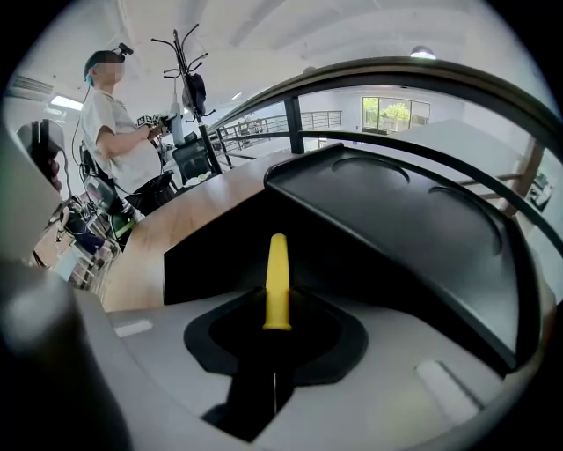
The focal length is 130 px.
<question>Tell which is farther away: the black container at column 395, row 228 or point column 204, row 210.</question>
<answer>Point column 204, row 210.</answer>
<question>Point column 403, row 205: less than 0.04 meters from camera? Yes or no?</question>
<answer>No.</answer>
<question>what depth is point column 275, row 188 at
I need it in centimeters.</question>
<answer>13.1 centimeters.</answer>
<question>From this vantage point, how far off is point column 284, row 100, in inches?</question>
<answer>19.0 inches.</answer>
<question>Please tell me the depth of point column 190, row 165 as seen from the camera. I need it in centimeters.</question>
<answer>163.2 centimeters.</answer>
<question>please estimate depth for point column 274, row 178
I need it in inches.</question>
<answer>5.8 inches.</answer>
